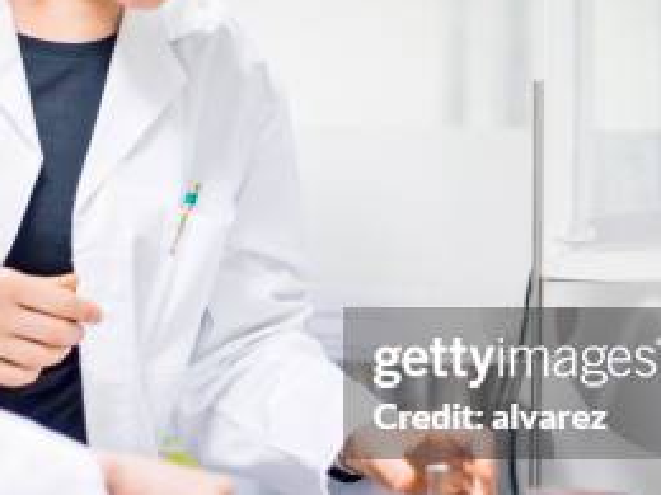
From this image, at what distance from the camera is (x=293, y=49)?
11.6 feet

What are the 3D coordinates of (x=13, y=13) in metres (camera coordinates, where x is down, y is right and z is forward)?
(-0.22, -0.30, 1.46)

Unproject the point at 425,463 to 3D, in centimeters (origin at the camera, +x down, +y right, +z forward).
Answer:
(19, 8, 142)

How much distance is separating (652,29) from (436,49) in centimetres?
210

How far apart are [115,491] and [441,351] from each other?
1.03 meters

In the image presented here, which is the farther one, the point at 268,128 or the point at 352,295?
the point at 352,295

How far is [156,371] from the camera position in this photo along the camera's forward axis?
1.50 metres

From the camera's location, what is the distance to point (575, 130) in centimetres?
165

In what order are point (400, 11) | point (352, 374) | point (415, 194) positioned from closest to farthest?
point (352, 374), point (415, 194), point (400, 11)

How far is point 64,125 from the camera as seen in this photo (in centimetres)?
146

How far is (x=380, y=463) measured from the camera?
143 cm

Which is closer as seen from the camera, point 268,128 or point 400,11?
point 268,128

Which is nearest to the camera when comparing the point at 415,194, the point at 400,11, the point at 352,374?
the point at 352,374

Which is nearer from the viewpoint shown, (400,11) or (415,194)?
(415,194)

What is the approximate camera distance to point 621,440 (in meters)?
1.59

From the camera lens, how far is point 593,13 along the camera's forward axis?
162 centimetres

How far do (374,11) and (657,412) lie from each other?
6.98 ft

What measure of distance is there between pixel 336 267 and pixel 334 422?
751 mm

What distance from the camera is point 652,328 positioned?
1581 millimetres

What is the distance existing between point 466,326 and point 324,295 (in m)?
0.20

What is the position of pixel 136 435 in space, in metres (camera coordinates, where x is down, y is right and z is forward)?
(0.17, -0.18, 1.45)

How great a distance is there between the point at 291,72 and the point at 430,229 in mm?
1389

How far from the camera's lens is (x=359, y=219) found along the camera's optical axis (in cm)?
222
